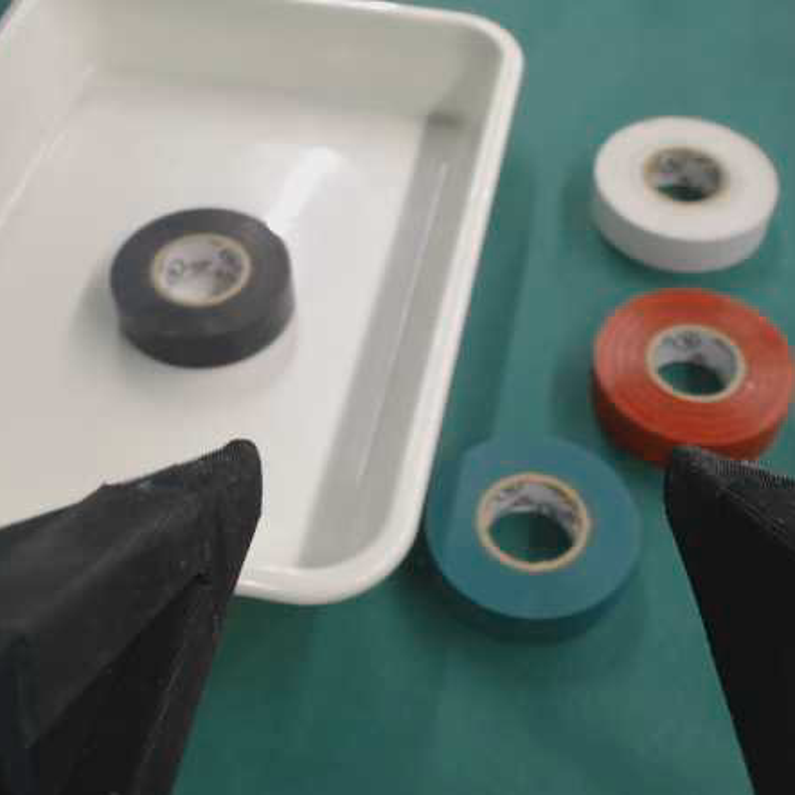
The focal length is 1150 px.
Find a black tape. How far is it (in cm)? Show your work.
Position in the image: (202, 279)
Edges: (114, 296), (290, 280)
Span in the image = √((290 − 114)² + (296 − 280)²) = 177 px
Physical span ≈ 6.3 cm
Depth = focal length × physical span ÷ span in the image = 1150 × 6.3 ÷ 177 = 40.9 cm
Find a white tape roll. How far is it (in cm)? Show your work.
Position in the image: (684, 189)
Edges: (594, 195), (777, 195)
Span in the image = 777 − 594 = 183 px
Physical span ≈ 7.5 cm
Depth = focal length × physical span ÷ span in the image = 1150 × 7.5 ÷ 183 = 47.1 cm
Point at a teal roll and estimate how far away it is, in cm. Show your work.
Position in the image: (549, 477)
Edges: (427, 537), (639, 537)
Span in the image = 639 − 427 = 212 px
Physical span ≈ 6.8 cm
Depth = focal length × physical span ÷ span in the image = 1150 × 6.8 ÷ 212 = 36.9 cm
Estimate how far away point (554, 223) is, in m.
0.480
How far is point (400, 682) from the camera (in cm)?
35.5
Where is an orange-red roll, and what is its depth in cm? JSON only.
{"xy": [677, 324], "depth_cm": 42.4}
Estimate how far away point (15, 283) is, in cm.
44.7
